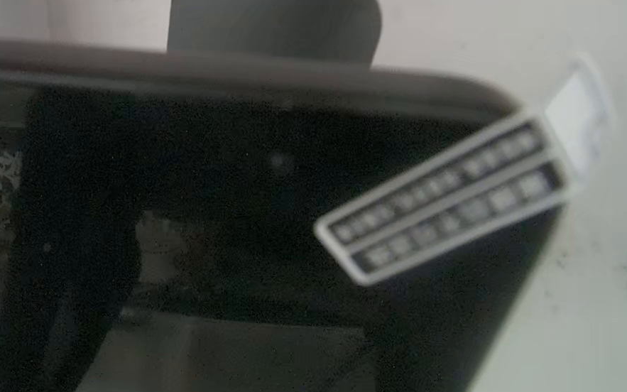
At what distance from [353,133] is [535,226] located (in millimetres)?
20

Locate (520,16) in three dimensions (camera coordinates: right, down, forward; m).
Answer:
(0.092, -0.080, 0.246)

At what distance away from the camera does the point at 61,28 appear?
0.750ft

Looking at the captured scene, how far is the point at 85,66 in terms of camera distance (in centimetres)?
4.3

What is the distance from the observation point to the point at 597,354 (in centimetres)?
22.1

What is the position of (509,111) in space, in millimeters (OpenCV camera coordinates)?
(17, -7, 48)

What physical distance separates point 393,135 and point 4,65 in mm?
38

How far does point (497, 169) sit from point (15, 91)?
47mm

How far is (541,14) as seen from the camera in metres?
0.247

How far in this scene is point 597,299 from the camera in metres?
0.225

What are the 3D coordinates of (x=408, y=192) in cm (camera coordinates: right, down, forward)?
(0.9, -0.1, 5.1)

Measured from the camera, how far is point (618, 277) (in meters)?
0.227

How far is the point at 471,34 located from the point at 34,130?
232 mm

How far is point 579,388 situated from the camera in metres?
0.218

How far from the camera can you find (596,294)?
0.225 m

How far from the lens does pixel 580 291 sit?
22.5cm
